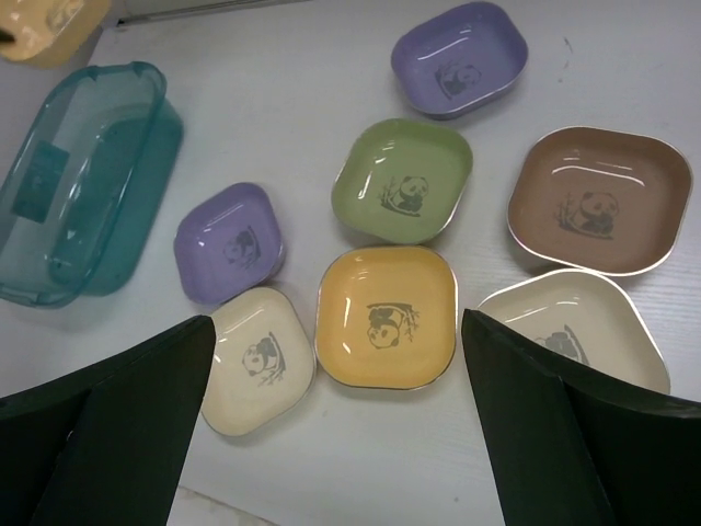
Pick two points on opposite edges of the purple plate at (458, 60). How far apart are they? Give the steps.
True size ≈ 14.0 cm
Opposite edges: (403, 88), (517, 31)
Size in the image = sqrt((517 - 403)^2 + (88 - 31)^2) = 127 px
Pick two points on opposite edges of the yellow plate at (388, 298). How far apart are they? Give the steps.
True size ≈ 14.4 cm
Opposite edges: (386, 248), (386, 387)
Size in the image = 387 - 248 = 139 px
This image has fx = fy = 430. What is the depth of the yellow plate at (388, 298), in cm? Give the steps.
Distance = focal length * true size / size in the image = 430 * 14.4 / 139 = 44.5 cm
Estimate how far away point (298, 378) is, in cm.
47.2
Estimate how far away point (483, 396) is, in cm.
12.5
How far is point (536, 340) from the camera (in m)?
0.40
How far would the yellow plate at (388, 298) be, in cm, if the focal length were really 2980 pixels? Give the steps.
Distance = focal length * true size / size in the image = 2980 * 14.4 / 139 = 308.7 cm
